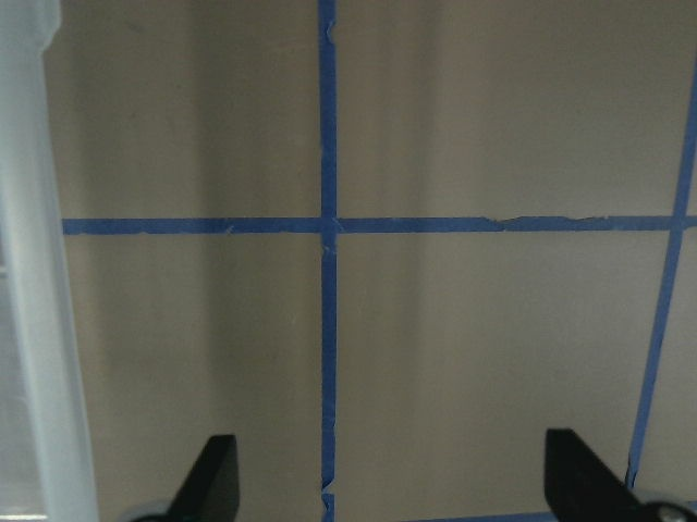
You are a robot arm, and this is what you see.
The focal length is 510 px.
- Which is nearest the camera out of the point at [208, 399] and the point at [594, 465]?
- the point at [594, 465]
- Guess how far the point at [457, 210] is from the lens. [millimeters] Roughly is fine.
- 328 mm
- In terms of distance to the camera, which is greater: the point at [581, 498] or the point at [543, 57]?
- the point at [543, 57]
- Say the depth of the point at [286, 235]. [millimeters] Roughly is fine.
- 323 mm
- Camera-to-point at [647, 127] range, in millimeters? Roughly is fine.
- 323 mm
